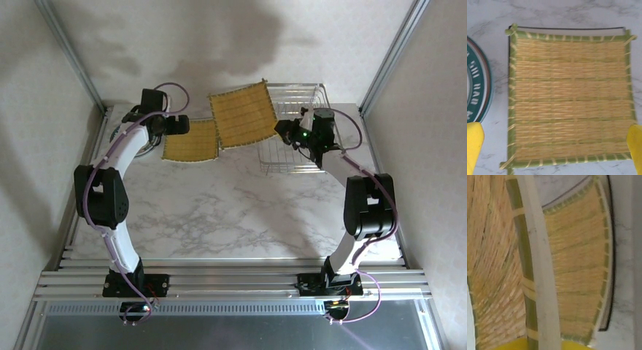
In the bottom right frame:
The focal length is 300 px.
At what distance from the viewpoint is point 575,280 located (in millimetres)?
424

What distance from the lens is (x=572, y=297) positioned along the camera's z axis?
423mm

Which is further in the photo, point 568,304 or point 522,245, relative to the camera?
point 568,304

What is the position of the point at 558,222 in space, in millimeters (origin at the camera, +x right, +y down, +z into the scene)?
(7, -66, 489)

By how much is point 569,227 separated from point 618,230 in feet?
0.324

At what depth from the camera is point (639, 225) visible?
34.7 centimetres

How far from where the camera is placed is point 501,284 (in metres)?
0.186

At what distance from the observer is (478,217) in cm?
20.4

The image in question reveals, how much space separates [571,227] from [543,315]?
38.3cm

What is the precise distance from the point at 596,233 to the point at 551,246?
0.132 m

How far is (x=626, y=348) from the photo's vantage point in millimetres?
346

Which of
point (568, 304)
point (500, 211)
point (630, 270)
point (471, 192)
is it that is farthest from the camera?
point (568, 304)

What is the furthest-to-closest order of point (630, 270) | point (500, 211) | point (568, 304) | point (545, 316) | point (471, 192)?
1. point (568, 304)
2. point (630, 270)
3. point (471, 192)
4. point (500, 211)
5. point (545, 316)

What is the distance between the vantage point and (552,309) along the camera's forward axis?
76 millimetres

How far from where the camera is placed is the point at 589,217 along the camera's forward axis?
1.322ft

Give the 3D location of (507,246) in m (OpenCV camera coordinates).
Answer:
(-0.025, -0.009, 0.161)

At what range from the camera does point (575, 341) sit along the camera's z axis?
0.382 metres

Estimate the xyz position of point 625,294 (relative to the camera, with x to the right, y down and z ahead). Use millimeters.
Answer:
(83, 36, 356)

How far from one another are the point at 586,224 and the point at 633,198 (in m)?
0.079

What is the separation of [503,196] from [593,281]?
0.822 feet

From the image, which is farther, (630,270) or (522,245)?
(630,270)

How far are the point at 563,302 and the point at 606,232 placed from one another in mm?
134
